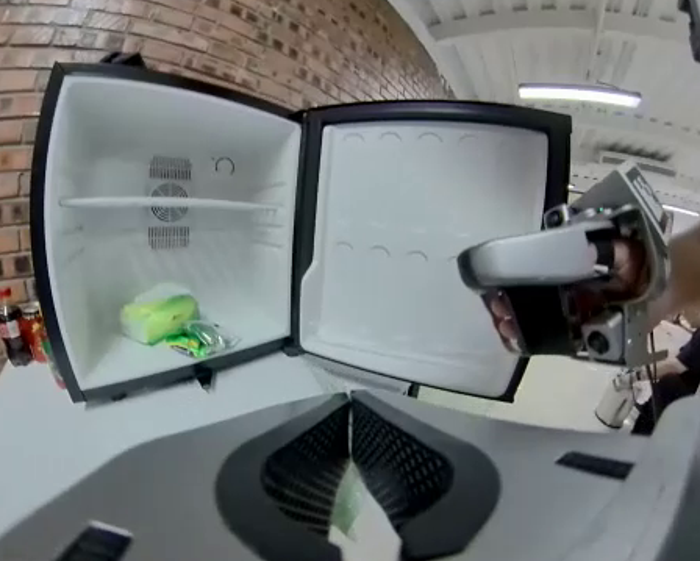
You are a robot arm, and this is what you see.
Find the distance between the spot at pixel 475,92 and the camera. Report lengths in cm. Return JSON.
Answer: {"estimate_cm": 206.7}
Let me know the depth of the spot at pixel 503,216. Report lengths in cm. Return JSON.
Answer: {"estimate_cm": 28.5}
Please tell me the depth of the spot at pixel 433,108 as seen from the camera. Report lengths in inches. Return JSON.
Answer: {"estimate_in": 11.2}
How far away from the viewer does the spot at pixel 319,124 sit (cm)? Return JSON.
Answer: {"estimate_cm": 36.0}
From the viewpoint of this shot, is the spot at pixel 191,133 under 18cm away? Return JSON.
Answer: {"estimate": false}
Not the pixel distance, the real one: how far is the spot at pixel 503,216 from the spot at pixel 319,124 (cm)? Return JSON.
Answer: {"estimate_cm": 32.8}
